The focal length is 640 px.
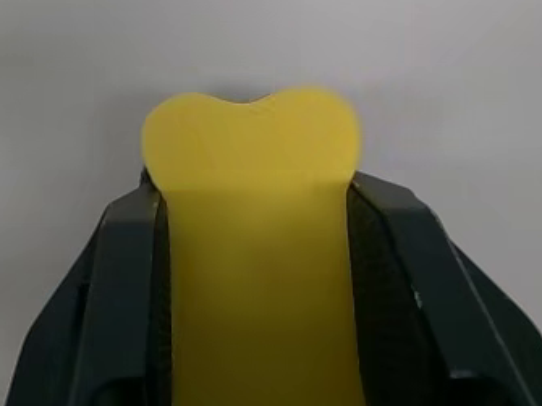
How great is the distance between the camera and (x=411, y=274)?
0.071 m

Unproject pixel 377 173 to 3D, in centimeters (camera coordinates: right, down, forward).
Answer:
(1.9, -0.6, 12.0)

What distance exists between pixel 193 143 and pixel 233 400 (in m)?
0.035

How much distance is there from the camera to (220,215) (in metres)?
0.090

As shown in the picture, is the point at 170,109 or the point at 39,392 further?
the point at 170,109

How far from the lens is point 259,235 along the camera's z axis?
3.56 inches

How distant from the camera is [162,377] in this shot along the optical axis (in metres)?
0.067

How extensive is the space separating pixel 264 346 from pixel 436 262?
0.027m

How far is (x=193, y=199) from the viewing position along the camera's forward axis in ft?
0.295

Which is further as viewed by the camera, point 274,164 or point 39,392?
point 274,164

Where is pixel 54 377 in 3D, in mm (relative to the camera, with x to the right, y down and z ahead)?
(-21, 17, 62)

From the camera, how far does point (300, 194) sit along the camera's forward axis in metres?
0.092

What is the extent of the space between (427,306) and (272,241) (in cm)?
2.8

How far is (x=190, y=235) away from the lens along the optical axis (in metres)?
0.089

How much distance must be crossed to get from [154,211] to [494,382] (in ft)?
0.139

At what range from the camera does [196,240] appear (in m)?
0.089
